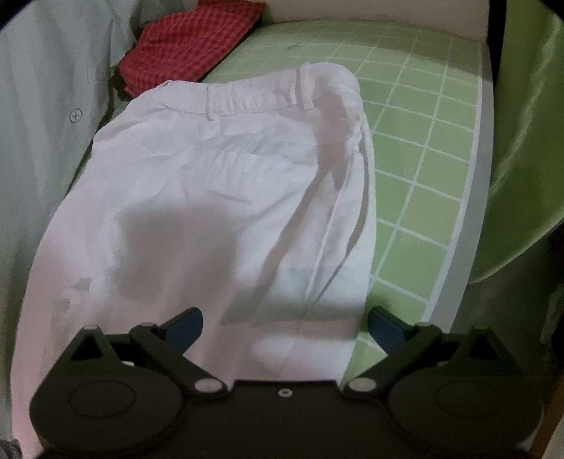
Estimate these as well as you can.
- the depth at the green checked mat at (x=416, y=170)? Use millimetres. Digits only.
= 172
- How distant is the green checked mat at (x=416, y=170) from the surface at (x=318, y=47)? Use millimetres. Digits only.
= 227
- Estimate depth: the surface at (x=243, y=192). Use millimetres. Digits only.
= 198
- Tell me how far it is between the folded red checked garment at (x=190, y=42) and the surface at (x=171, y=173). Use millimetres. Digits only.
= 279
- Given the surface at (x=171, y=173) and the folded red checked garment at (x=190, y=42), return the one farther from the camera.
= folded red checked garment at (x=190, y=42)
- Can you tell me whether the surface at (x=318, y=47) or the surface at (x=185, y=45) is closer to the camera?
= surface at (x=318, y=47)
